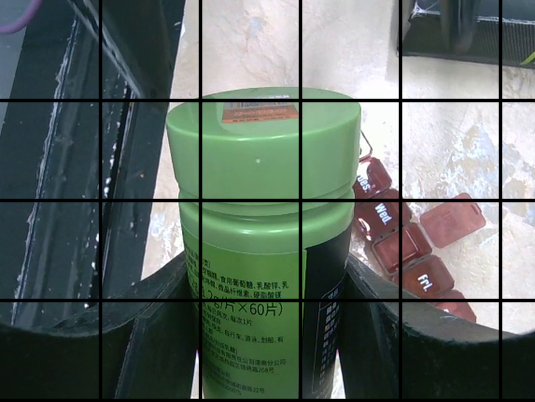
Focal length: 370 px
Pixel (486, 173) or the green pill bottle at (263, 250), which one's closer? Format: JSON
{"answer": "green pill bottle at (263, 250)"}
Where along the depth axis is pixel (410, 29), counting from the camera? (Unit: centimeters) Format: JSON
{"answer_cm": 28.3}
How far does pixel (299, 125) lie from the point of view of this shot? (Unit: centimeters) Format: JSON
{"answer_cm": 8.0}
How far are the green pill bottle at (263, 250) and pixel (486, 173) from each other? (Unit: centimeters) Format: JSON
{"answer_cm": 27.6}
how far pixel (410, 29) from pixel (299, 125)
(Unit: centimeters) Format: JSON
{"answer_cm": 25.6}
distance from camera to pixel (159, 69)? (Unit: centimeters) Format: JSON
{"answer_cm": 12.4}
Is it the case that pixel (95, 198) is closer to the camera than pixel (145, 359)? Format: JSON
{"answer": false}
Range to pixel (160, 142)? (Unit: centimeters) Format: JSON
{"answer_cm": 33.1}
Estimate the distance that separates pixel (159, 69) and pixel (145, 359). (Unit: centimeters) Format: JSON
{"answer_cm": 9.2}
